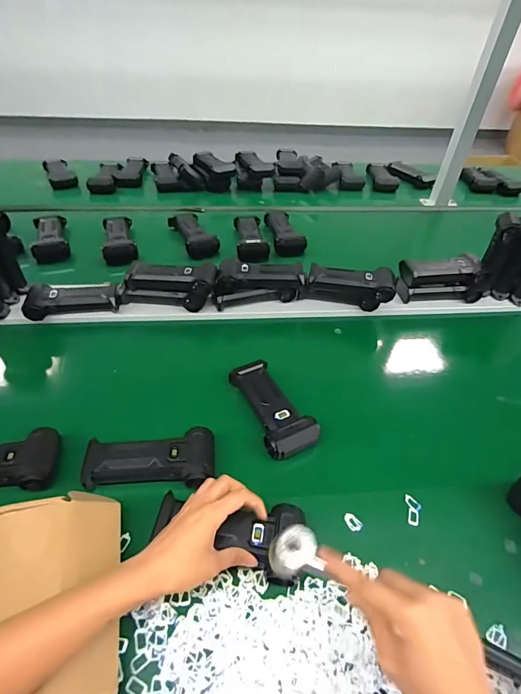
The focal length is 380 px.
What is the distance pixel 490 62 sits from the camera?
0.863 meters

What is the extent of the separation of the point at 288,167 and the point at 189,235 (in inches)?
17.23

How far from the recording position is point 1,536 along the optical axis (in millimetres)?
368

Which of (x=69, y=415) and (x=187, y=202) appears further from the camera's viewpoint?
(x=187, y=202)

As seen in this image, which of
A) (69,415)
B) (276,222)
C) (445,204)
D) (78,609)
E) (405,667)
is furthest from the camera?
(445,204)

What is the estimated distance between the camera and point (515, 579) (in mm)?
403

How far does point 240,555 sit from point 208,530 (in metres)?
0.049

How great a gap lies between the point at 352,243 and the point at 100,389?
0.857 m

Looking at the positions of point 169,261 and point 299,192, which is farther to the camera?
point 299,192

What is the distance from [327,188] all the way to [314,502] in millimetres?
1021

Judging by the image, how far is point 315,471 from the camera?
64.3 cm

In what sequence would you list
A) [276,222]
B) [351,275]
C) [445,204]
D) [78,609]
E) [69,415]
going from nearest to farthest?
[78,609]
[351,275]
[69,415]
[276,222]
[445,204]

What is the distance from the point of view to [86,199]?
1115mm

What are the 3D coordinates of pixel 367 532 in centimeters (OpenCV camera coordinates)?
(12.1, 21.0, 43.4)

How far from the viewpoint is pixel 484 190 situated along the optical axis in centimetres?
118.2

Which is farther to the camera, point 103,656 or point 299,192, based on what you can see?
point 299,192

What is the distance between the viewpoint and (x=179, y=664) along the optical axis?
0.342 meters

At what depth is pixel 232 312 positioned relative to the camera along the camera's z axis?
2.360 ft

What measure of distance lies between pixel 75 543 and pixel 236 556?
15.6cm

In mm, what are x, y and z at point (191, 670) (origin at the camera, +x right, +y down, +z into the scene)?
(-61, 286, 339)

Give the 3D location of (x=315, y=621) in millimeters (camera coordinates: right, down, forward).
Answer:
(53, 264, 368)

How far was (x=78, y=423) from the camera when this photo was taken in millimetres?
843

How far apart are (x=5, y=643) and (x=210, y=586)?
0.176m
